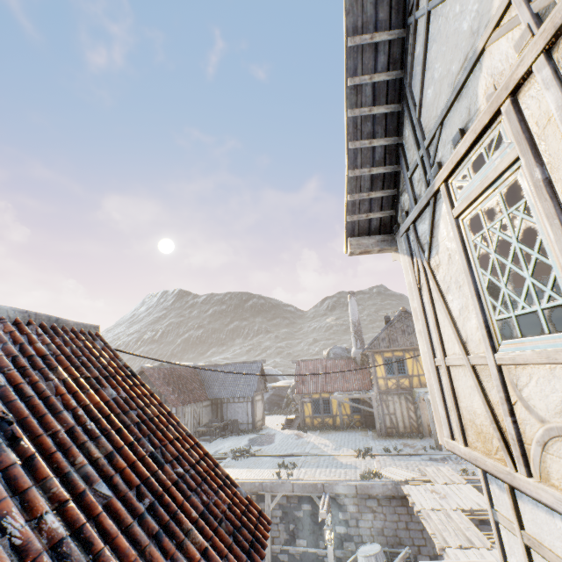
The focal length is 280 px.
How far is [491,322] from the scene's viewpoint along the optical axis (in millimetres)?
2521

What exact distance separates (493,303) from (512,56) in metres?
1.97

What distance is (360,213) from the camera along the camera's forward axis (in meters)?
4.78

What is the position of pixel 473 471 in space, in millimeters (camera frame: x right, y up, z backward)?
(8446, -8330, -12312)

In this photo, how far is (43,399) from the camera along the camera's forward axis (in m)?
2.89

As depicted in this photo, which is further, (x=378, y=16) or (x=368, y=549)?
(x=368, y=549)

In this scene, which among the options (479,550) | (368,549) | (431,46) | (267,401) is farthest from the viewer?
(267,401)

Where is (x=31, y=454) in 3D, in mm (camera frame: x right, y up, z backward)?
(-2009, -1395, -2260)

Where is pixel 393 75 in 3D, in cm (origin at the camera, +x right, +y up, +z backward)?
(161, 292, -400)

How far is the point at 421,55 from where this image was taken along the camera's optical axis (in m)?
3.46

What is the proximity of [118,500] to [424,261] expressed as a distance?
13.7 feet

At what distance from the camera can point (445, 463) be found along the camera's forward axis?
1420 cm

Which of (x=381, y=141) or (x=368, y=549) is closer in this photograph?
(x=381, y=141)

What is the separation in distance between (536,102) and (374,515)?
50.1 feet

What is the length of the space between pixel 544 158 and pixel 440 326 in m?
2.09

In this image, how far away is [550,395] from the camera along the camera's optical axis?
1983 millimetres

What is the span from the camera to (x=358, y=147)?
4379 mm

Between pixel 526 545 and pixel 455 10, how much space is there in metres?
5.15

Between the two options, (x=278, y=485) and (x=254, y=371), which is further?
(x=254, y=371)

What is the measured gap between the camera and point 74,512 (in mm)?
2123

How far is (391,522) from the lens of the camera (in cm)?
1177

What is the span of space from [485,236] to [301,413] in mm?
25155

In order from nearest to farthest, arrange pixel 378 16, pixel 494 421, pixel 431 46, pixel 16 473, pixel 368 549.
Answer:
1. pixel 16 473
2. pixel 494 421
3. pixel 431 46
4. pixel 378 16
5. pixel 368 549
